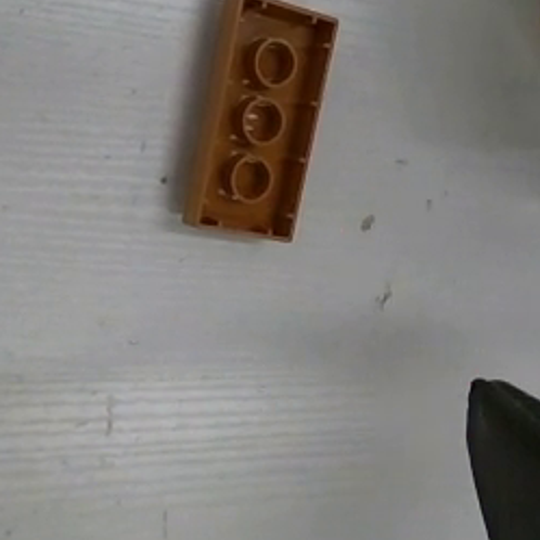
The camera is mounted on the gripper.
> what length is the small orange-brown lego
Options: 3 cm | 2 cm | 6 cm
6 cm
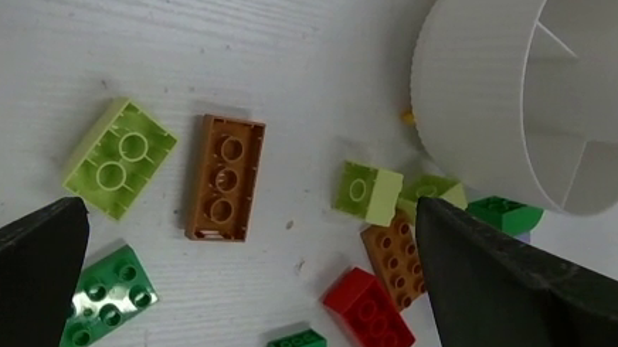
> what length is the orange-brown studded plate at <231, 142>
Options: 9 cm | 6 cm
6 cm
